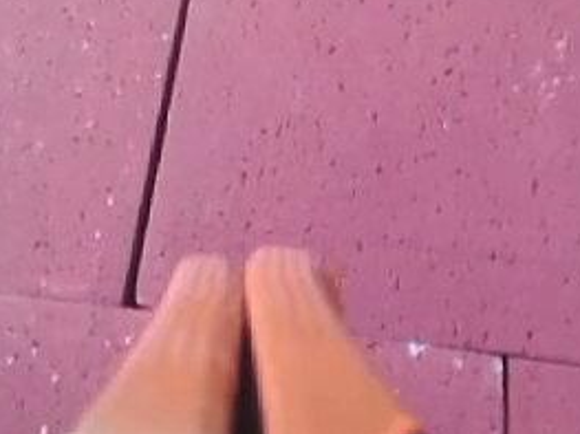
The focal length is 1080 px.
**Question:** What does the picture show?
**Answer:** Two orange gripper fingers are over a speckled pinkish-purple surface made of large slabs with dark seams.

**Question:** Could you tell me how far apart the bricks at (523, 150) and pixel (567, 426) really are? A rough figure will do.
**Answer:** Roughly 8 centimeters.

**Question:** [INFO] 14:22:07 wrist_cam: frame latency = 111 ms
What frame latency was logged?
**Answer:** 111 ms

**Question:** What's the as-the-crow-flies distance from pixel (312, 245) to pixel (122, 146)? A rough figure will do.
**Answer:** Roughly 7 centimeters.

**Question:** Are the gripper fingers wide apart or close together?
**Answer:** They are close together, with only a narrow gap between them.

